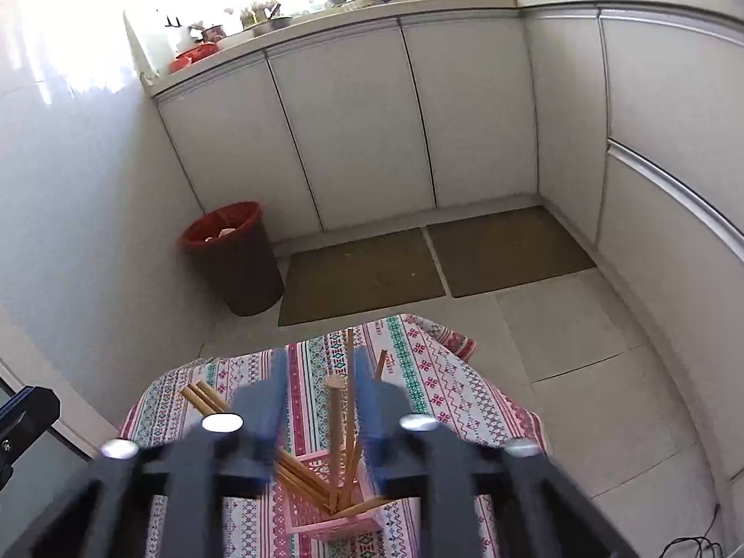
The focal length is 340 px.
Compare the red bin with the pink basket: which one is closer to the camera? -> The pink basket.
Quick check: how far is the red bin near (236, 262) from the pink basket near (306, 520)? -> Approx. 31.0 inches.
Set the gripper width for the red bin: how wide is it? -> Approx. 9.2 inches.
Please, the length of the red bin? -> Approx. 14.4 inches.
